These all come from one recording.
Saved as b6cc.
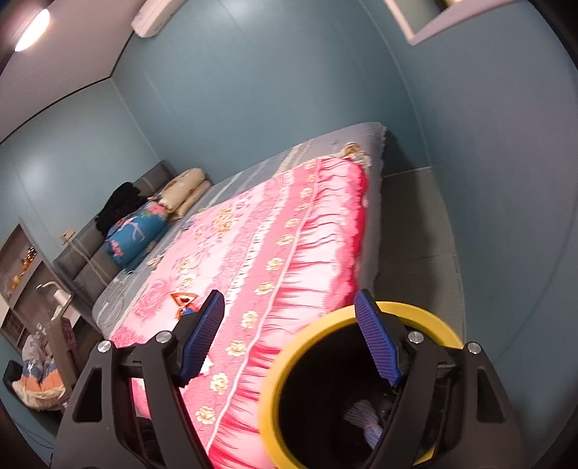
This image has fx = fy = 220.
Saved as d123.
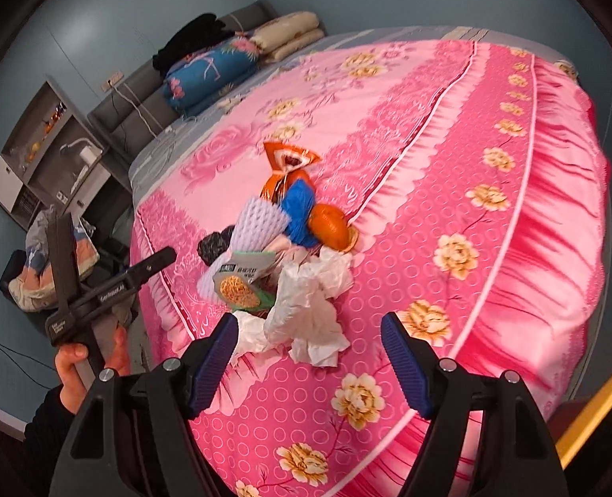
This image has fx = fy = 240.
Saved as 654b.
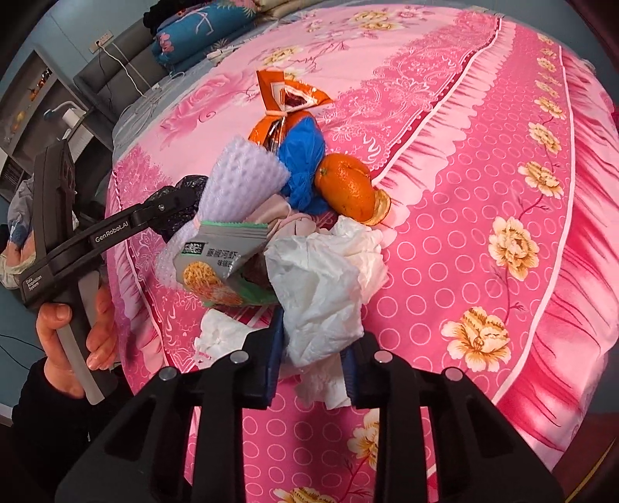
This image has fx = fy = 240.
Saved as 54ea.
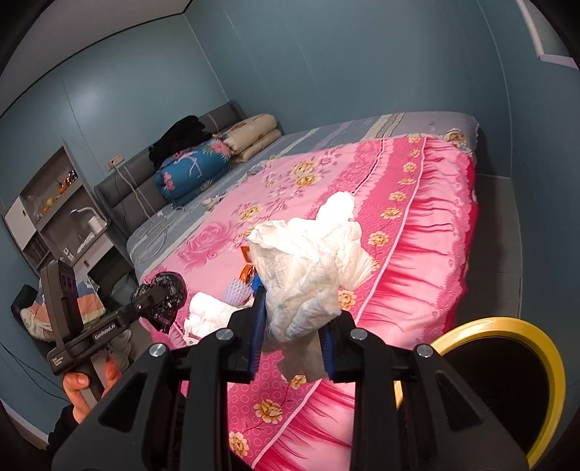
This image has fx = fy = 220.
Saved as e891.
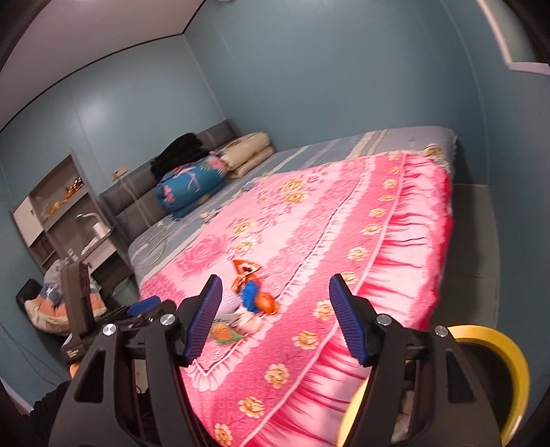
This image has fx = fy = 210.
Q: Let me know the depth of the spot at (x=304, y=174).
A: Roughly 43.5 in.
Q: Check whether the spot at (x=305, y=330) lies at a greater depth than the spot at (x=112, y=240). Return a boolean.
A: False
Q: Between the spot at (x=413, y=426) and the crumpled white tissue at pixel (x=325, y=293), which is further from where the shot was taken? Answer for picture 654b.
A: The crumpled white tissue at pixel (x=325, y=293) is the farther one.
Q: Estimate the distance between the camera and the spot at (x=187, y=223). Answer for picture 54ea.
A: 48.2 in, roughly.
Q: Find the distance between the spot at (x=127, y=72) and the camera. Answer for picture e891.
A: The depth is 59.6 in.
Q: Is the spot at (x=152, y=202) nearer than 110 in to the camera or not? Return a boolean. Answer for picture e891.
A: True
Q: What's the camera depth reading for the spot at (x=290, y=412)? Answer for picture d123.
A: About 7.6 in.
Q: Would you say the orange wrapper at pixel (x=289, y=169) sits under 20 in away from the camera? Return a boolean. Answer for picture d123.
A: True
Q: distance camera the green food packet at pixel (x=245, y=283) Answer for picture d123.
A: That's 9.0 in.
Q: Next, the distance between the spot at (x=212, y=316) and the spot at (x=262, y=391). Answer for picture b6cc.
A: approx 9.3 in
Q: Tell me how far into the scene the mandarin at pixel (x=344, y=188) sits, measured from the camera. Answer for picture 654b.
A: 6.8 in.
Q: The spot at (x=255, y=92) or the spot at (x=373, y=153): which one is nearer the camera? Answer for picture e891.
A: The spot at (x=373, y=153), I think.
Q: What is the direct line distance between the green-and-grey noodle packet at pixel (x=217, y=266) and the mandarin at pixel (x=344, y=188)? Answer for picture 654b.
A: I'd say 4.1 in.
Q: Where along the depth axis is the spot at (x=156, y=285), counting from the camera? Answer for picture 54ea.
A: Close to 8.8 in.
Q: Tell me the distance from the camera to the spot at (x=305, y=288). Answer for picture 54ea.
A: 3.4 in.
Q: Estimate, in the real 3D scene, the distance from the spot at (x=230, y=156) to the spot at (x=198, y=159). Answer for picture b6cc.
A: Close to 17.7 in.
